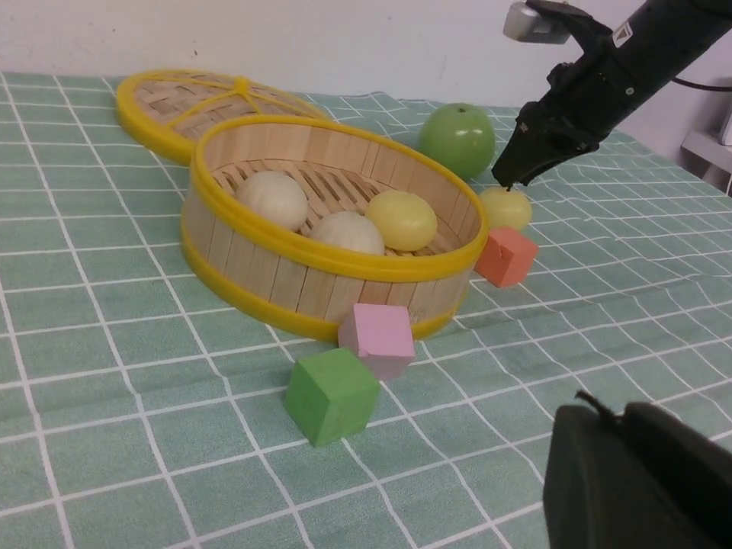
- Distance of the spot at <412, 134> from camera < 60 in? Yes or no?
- yes
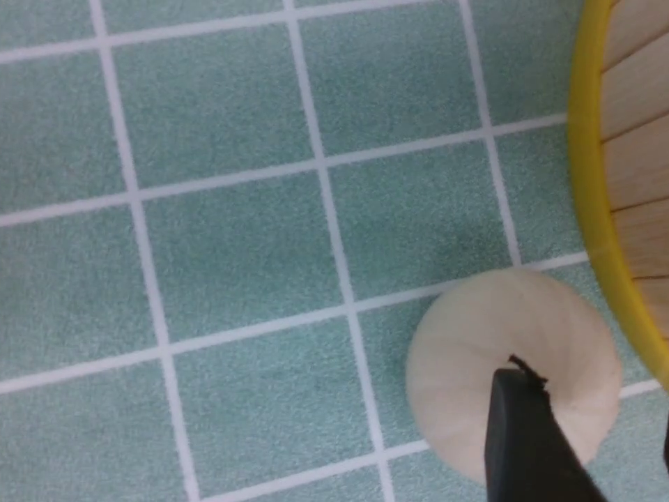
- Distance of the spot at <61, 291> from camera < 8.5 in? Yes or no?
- yes
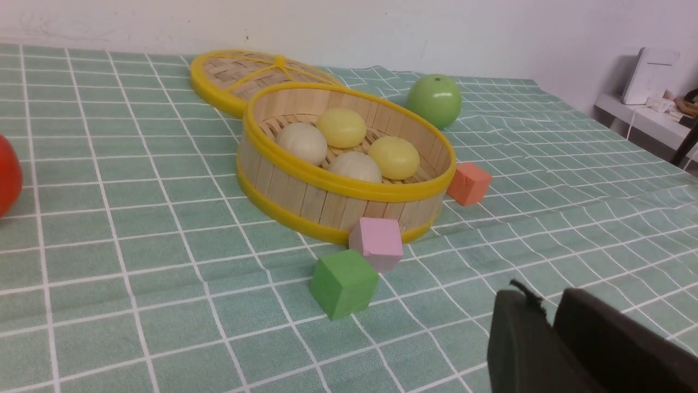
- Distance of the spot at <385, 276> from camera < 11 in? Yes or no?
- no
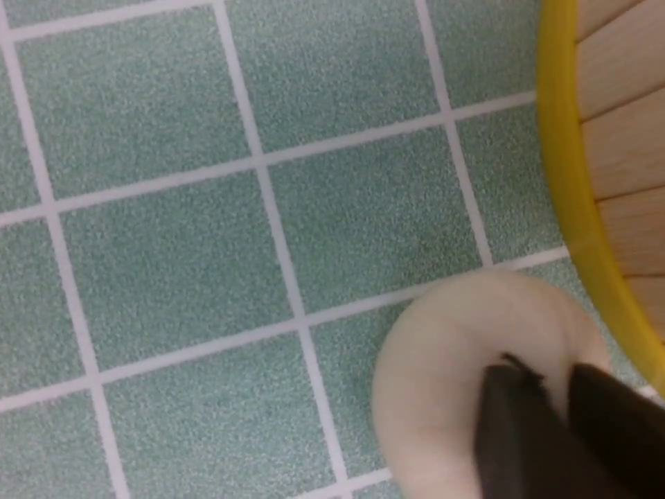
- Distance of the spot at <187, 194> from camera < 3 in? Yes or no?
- no
